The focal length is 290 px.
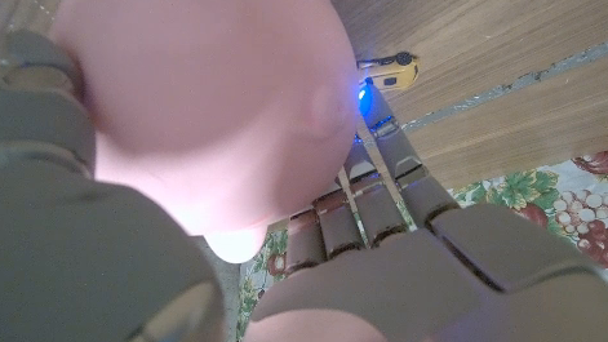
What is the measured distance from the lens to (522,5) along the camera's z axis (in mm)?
182

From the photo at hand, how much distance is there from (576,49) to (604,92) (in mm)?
94

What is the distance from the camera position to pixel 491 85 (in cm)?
25.3

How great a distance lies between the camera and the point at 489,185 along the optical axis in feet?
1.549

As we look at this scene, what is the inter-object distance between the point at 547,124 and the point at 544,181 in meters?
0.157

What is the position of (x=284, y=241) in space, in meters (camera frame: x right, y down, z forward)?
(-0.049, 0.186, 0.830)

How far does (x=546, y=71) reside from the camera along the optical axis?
0.769 feet

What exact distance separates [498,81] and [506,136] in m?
0.122

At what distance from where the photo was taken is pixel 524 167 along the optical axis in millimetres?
424

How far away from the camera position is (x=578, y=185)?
1.261 ft

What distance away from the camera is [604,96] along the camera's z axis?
0.262 meters

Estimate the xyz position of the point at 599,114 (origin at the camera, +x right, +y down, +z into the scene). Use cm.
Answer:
(33.7, -6.0, 29.1)

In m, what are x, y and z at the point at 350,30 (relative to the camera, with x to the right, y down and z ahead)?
(0.035, -0.093, 0.207)

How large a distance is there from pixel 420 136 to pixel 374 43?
0.526ft

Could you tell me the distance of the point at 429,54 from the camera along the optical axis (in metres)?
0.223

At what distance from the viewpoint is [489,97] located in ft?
0.882
